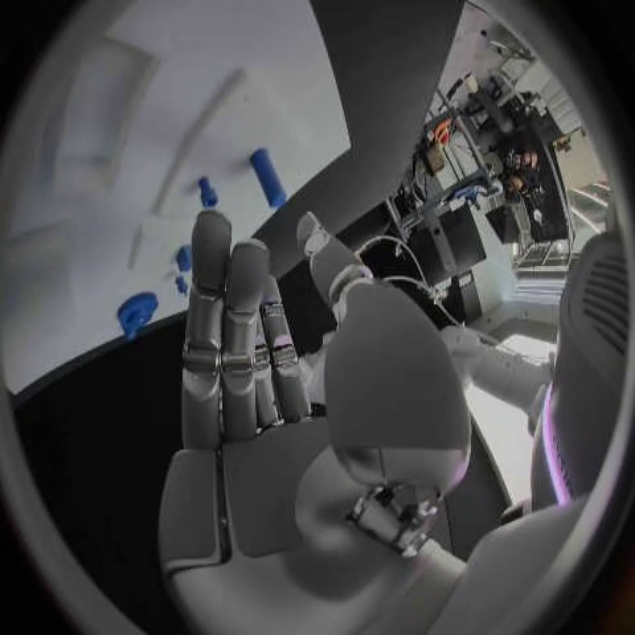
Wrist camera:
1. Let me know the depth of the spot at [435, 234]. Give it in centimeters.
The spot at [435, 234] sits about 89.5 cm away.
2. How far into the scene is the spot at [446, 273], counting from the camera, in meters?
Roughly 0.931 m from the viewpoint.
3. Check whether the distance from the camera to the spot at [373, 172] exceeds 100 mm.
Yes
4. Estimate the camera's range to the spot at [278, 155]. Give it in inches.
Around 5.5 in.
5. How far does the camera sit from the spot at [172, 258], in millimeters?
It's about 162 mm away.
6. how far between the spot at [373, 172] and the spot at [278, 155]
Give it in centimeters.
About 24.5 cm.
